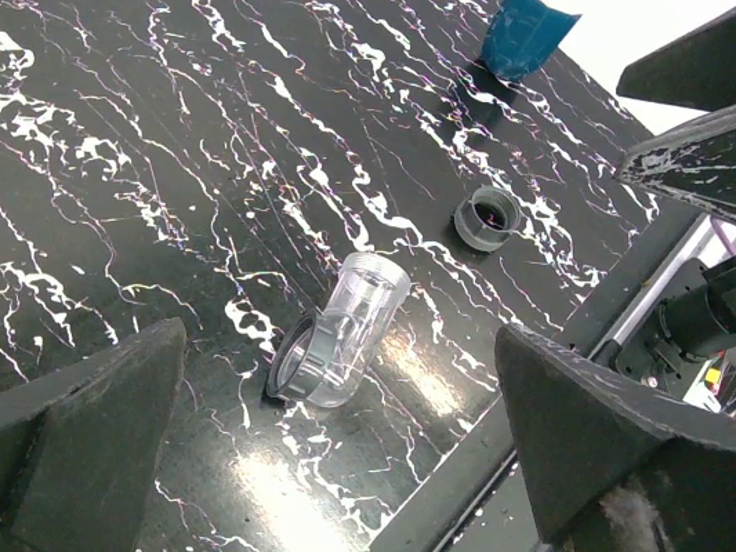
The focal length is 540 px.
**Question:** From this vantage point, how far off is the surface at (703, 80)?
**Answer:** ~23.4 cm

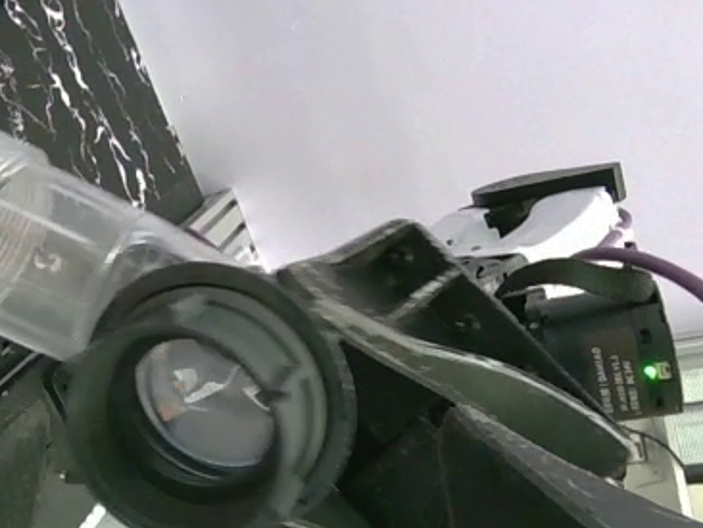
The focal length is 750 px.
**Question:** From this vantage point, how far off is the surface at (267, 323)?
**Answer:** ~16.6 cm

